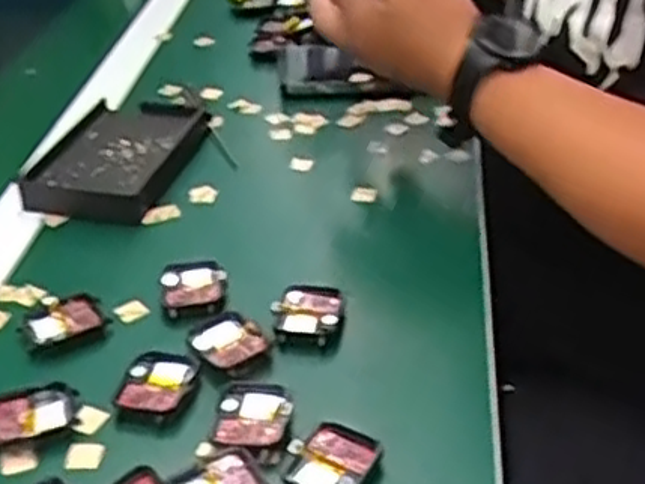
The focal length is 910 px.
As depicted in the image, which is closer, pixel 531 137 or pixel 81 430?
pixel 81 430

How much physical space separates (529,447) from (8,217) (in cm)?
40.0

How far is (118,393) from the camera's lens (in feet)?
1.557

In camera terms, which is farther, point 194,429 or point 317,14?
point 317,14

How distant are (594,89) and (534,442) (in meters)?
0.253

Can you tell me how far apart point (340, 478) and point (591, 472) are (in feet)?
0.949

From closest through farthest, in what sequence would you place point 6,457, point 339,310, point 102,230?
point 6,457 < point 339,310 < point 102,230

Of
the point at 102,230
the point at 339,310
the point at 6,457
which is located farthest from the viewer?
the point at 102,230

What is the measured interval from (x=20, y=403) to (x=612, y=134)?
1.196 ft

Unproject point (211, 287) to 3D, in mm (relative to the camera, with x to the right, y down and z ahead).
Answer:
(-66, 27, 535)

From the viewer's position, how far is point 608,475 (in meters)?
0.633

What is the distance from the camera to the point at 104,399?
472 millimetres

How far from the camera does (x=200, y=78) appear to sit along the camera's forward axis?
811 mm

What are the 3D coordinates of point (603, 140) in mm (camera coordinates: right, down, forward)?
(166, -60, 533)

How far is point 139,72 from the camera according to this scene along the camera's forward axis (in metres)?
0.809

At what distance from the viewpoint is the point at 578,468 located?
0.635m

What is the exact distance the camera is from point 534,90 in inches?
21.76

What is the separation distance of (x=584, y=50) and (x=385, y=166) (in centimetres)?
18.2

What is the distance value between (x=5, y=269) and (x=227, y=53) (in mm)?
344

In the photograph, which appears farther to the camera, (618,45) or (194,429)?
(618,45)

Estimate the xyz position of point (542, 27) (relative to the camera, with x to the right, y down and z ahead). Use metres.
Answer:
(0.139, -0.136, 0.572)

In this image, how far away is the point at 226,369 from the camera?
0.482m

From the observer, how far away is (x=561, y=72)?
56.1cm
